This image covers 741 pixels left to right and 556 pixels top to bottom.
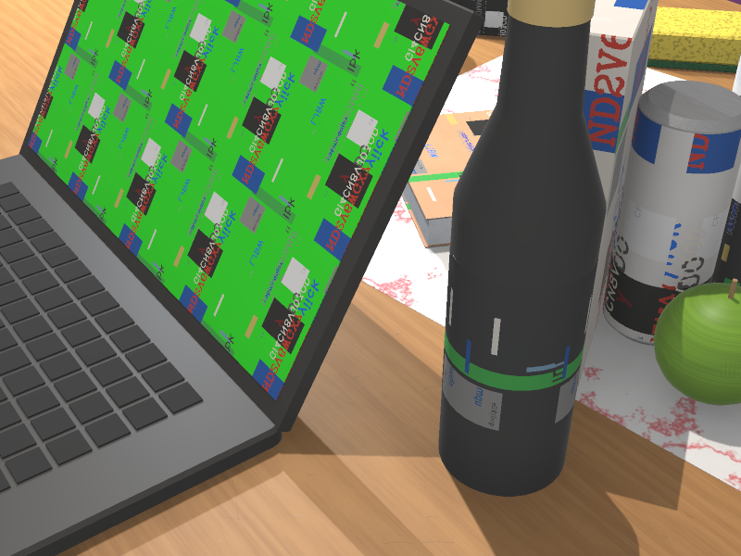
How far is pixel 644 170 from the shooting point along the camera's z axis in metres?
0.480

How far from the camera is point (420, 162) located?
655 mm

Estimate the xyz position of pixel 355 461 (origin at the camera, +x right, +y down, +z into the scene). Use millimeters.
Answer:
(-7, 86, 461)

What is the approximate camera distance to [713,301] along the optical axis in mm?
471

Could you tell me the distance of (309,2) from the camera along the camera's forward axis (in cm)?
48.5

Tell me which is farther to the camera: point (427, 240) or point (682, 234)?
point (427, 240)

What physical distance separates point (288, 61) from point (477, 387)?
19.3 centimetres

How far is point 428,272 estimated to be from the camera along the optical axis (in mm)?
587

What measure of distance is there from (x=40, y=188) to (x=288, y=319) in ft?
0.864

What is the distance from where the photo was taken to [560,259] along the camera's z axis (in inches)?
14.62

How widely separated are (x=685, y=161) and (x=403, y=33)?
5.78 inches

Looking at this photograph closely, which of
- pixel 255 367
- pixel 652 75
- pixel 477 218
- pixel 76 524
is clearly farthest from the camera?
pixel 652 75

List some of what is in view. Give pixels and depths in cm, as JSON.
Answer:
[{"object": "can", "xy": [671, 201], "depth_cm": 47.7}]

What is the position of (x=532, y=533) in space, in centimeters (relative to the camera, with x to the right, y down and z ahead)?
(7.0, 11.1, 42.7)

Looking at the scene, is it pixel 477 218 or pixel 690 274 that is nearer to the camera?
pixel 477 218

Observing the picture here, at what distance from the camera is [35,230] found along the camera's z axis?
1.972ft

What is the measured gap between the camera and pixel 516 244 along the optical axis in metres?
0.367

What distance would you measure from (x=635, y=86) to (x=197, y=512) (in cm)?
27.6
